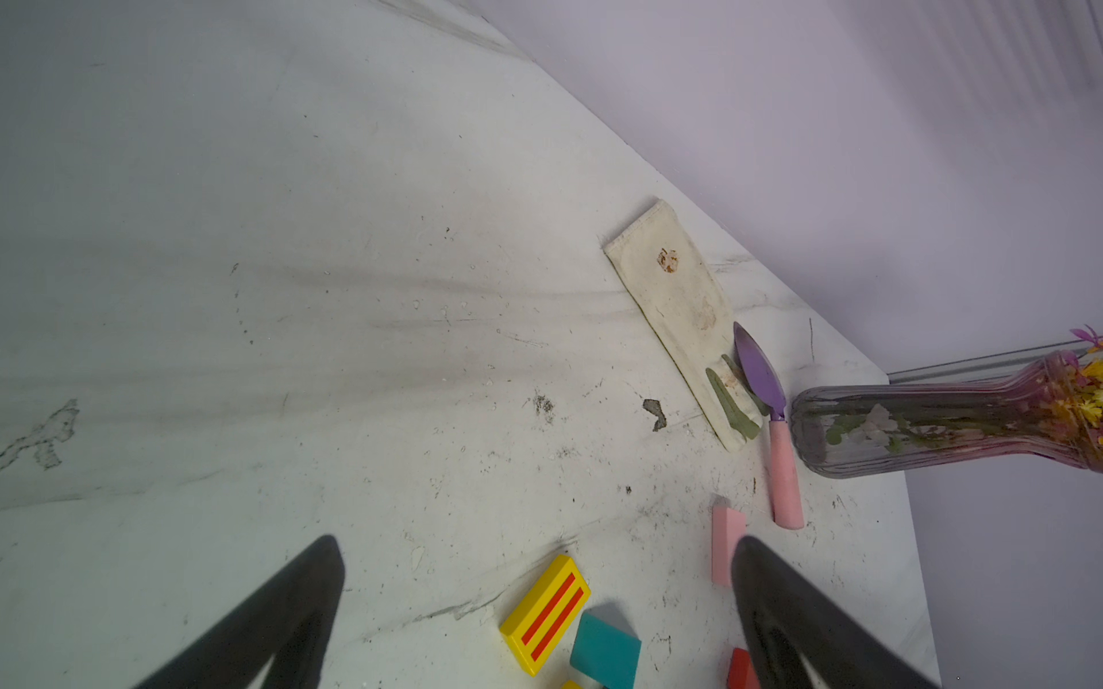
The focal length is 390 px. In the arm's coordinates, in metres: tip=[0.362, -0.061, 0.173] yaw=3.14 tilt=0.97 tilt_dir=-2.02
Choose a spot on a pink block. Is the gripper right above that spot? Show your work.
Pink block: pixel (729, 522)
Where the gripper would land: (388, 531)
Gap right in the picture ~ 0.291 m
Gap up in the picture ~ -0.004 m
Picture right, in the arm's axes = (cos(yaw), sin(yaw)) = (cos(3.14), sin(3.14)) = (-1.000, 0.002)
Picture up, in the arm's axes = (-sin(yaw), cos(yaw)) = (-0.002, -1.000)
Move = gap right * picture right + gap up * picture up = 0.291 * (-1.000, 0.002) + (-0.004) * (-0.002, -1.000) = (-0.291, 0.005) m
Goal = tip + move = (0.362, -0.061) + (-0.291, 0.005) = (0.071, -0.056) m
Length of the move = sqrt((-0.291)**2 + 0.005**2) = 0.291 m
Lined up (within 0.02 m)? 0.291 >= 0.02, so no
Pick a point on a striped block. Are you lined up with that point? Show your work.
Striped block: pixel (534, 627)
Where the gripper would land: (388, 531)
Gap right in the picture ~ 0.088 m
Gap up in the picture ~ -0.052 m
Picture right, in the arm's axes = (cos(yaw), sin(yaw)) = (cos(3.14), sin(3.14)) = (-1.000, 0.002)
Picture up, in the arm's axes = (-sin(yaw), cos(yaw)) = (-0.002, -1.000)
Move = gap right * picture right + gap up * picture up = 0.088 * (-1.000, 0.002) + (-0.052) * (-0.002, -1.000) = (-0.088, 0.052) m
Goal = tip + move = (0.362, -0.061) + (-0.088, 0.052) = (0.274, -0.009) m
Length of the move = sqrt((-0.088)**2 + 0.052**2) = 0.102 m
Lined up (within 0.02 m)? 0.102 >= 0.02, so no
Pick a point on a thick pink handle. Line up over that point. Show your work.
Thick pink handle: pixel (783, 465)
Where the gripper would land: (388, 531)
Gap right in the picture ~ 0.383 m
Gap up in the picture ~ 0.045 m
Picture right, in the arm's axes = (cos(yaw), sin(yaw)) = (cos(3.14), sin(3.14)) = (-1.000, 0.002)
Picture up, in the arm's axes = (-sin(yaw), cos(yaw)) = (-0.002, -1.000)
Move = gap right * picture right + gap up * picture up = 0.383 * (-1.000, 0.002) + 0.045 * (-0.002, -1.000) = (-0.383, -0.044) m
Goal = tip + move = (0.362, -0.061) + (-0.383, -0.044) = (-0.021, -0.105) m
Length of the move = sqrt((-0.383)**2 + (-0.044)**2) = 0.386 m
Lined up before moving (within 0.02 m)? 0.386 >= 0.02, so no
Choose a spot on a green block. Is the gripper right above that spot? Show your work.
Green block: pixel (606, 651)
Where the gripper would land: (388, 531)
Gap right in the picture ~ 0.143 m
Gap up in the picture ~ -0.072 m
Picture right, in the arm's axes = (cos(yaw), sin(yaw)) = (cos(3.14), sin(3.14)) = (-1.000, 0.002)
Picture up, in the arm's axes = (-sin(yaw), cos(yaw)) = (-0.002, -1.000)
Move = gap right * picture right + gap up * picture up = 0.143 * (-1.000, 0.002) + (-0.072) * (-0.002, -1.000) = (-0.143, 0.072) m
Goal = tip + move = (0.362, -0.061) + (-0.143, 0.072) = (0.219, 0.011) m
Length of the move = sqrt((-0.143)**2 + 0.072**2) = 0.160 m
Lined up (within 0.02 m)? 0.160 >= 0.02, so no
